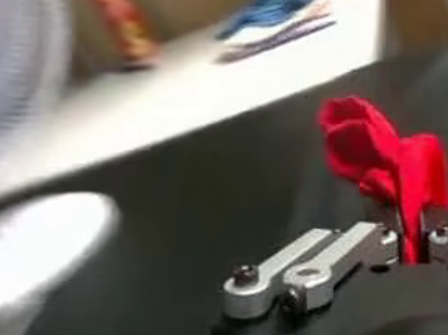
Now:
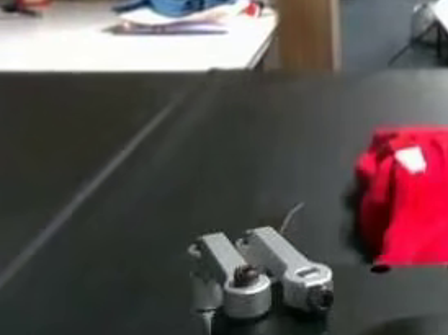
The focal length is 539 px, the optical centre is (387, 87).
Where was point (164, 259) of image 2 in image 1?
out of view
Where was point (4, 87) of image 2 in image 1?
[149, 167]
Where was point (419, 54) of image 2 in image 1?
out of view
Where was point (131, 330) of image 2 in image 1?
out of view
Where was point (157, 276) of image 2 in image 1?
out of view
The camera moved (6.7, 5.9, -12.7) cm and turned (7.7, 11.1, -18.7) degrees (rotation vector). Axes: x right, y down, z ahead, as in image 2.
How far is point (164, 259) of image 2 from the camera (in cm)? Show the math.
Match in image 1: out of view, so can't triangulate
Depth by eye ≈ 35.2 cm
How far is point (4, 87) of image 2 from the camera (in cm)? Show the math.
Match in image 1: (149, 167)
Lens distortion: too large to triangulate
Depth by eye ≈ 67.3 cm
